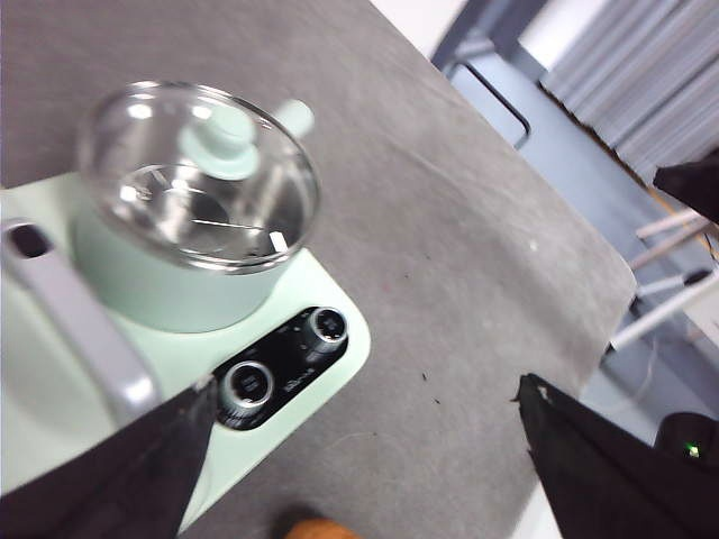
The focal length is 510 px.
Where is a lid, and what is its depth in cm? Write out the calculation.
Location: (220, 176)
Opposite edges: (79, 158), (318, 195)
Span in pixels = √((318 − 79)² + (195 − 158)²) = 242 px
Real span ≈ 15.5 cm
Distance = focal length × real span / span in pixels = 510 × 15.5 / 242 = 32.7 cm
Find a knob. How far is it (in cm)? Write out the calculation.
Location: (248, 382)
Opposite edges: (225, 411), (265, 366)
Span in pixels = √((265 − 225)² + (411 − 366)²) = 60 px
Real span ≈ 3.9 cm
Distance = focal length × real span / span in pixels = 510 × 3.9 / 60 = 33.1 cm
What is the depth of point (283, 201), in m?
0.379
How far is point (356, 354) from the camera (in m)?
0.428
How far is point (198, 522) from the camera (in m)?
0.357
